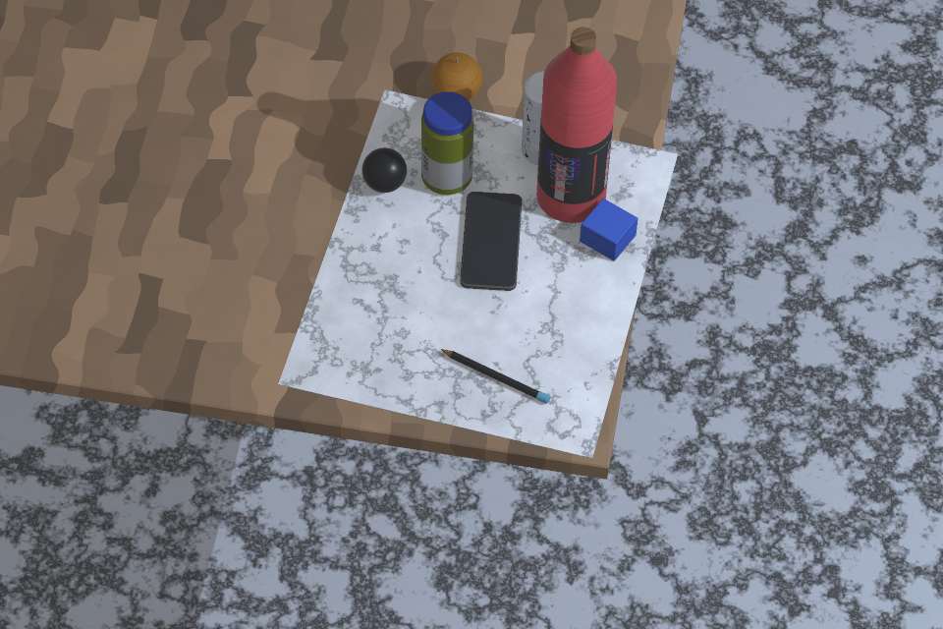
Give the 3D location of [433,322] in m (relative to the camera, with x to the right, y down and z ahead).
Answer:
(-0.046, 0.010, 3.335)

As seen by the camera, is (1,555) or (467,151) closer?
(467,151)

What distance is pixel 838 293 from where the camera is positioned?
4.13m

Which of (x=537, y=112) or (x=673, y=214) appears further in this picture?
(x=673, y=214)

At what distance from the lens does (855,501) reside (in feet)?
12.90

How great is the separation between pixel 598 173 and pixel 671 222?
0.86m

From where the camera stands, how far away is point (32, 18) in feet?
11.79

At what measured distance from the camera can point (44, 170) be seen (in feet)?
11.33

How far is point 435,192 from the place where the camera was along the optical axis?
11.272 ft

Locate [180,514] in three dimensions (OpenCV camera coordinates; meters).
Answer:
(-0.417, 0.286, 3.904)

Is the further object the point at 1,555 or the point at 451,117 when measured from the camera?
the point at 1,555

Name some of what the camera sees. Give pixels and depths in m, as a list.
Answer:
- jar (447, 142): 3.346 m
- pencil (498, 375): 3.282 m

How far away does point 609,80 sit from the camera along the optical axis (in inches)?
127.30

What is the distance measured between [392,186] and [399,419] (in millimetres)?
324

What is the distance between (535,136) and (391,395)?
392 mm

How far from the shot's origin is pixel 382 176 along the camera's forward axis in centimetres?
340.0

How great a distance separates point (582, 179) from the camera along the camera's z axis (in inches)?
131.75

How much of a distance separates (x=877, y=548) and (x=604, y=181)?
822mm
